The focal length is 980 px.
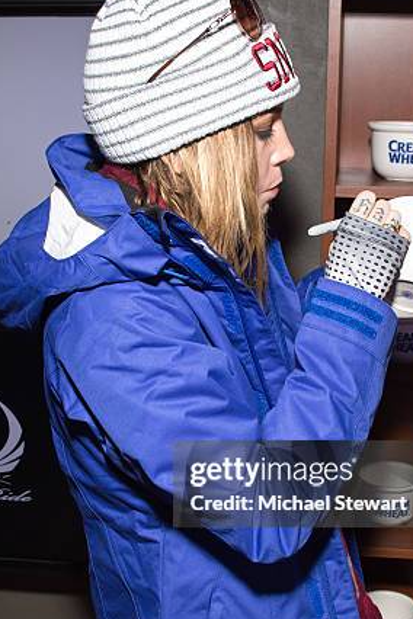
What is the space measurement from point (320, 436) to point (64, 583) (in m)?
1.37

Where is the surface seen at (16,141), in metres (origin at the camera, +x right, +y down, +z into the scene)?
(-0.39, -0.35, 2.05)

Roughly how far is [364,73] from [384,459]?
0.78m

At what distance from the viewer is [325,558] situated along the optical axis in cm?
129

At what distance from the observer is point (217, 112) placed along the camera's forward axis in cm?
117

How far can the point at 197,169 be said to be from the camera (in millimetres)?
1185

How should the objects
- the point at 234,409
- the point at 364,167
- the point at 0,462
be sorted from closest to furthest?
1. the point at 234,409
2. the point at 364,167
3. the point at 0,462

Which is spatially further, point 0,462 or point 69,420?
point 0,462

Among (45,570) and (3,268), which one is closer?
(3,268)

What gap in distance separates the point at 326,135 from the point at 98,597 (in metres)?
0.82

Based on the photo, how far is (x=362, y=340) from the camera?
115 cm

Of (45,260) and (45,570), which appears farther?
(45,570)

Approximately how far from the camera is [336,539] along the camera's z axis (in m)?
1.29

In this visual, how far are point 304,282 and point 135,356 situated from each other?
0.58 meters

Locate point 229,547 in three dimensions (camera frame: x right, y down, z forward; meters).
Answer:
(0.03, 0.30, 1.23)

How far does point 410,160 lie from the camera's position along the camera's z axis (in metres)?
1.67

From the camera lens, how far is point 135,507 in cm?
121

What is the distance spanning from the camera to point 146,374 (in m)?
1.08

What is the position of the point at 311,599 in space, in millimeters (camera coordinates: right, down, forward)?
(141, 387, 1289)

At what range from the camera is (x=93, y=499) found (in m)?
1.26

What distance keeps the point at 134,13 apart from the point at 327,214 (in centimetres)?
57

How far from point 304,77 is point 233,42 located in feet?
2.26

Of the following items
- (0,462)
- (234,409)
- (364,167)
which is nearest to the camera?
(234,409)
